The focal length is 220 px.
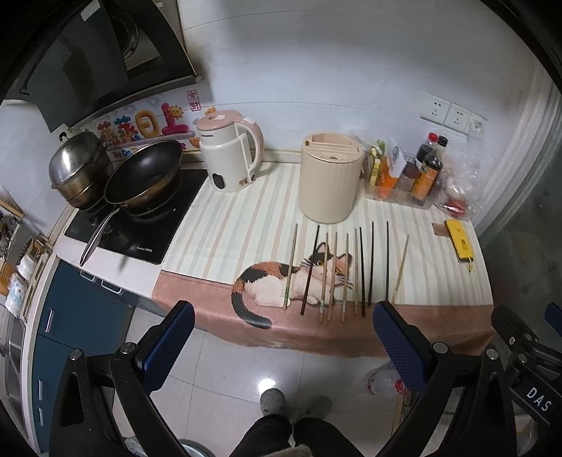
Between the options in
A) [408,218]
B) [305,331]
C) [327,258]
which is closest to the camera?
[305,331]

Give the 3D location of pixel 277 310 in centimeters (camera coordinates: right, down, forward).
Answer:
(-0.8, 17.4, 43.5)

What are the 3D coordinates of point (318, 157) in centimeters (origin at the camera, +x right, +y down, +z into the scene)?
(7.8, -14.8, 43.1)

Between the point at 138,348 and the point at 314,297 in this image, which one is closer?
the point at 138,348

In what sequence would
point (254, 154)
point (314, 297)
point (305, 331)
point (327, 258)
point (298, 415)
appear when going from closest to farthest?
point (305, 331) < point (314, 297) < point (327, 258) < point (254, 154) < point (298, 415)

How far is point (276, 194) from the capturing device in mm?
651

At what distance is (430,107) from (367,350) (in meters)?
0.70

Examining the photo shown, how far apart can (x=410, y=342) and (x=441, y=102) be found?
69.7cm

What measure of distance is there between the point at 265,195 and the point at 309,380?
0.97 metres

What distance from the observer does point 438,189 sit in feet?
1.76

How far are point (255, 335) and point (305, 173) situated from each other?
0.39 m

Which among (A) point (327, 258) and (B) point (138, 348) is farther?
(A) point (327, 258)

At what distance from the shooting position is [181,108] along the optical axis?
0.62 meters

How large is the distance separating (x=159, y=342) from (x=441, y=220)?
75.6 centimetres

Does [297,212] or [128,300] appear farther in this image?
[128,300]

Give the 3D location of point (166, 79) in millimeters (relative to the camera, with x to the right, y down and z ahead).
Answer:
(-329, -438, 449)

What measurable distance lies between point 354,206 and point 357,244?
133mm

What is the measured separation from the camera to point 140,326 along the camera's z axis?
1.12 m

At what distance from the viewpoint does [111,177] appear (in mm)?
578

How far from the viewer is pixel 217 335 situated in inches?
20.16

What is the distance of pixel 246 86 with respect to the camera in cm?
54.6

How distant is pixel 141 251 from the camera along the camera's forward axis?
541 mm

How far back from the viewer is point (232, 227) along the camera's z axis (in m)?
0.58
